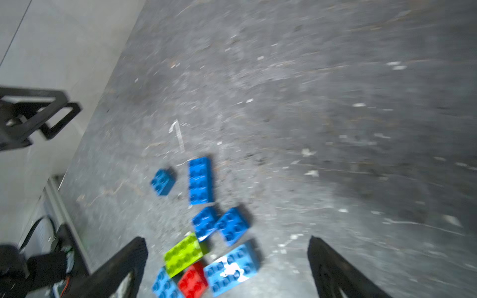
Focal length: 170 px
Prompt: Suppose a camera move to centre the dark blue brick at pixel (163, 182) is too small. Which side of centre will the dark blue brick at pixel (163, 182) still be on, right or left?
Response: left

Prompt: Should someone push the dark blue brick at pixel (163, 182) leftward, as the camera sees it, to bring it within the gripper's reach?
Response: no

